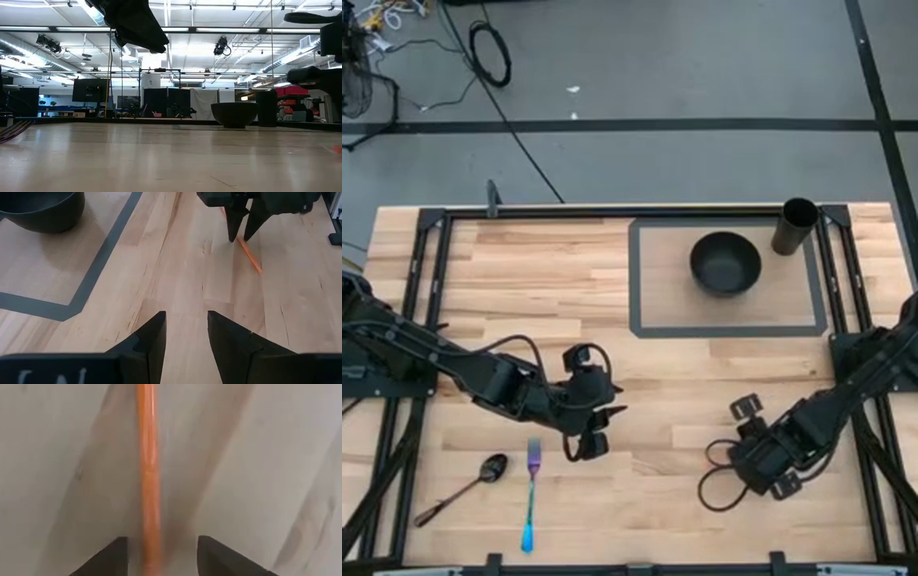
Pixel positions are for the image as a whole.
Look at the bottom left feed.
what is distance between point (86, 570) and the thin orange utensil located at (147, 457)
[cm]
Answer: 4.9 cm
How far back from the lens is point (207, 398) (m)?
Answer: 0.108 m
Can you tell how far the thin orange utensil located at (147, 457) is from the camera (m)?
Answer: 0.104 m
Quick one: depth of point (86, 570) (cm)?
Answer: 7.0 cm
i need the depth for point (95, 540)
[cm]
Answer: 10.2 cm
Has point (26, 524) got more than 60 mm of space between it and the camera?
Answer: yes
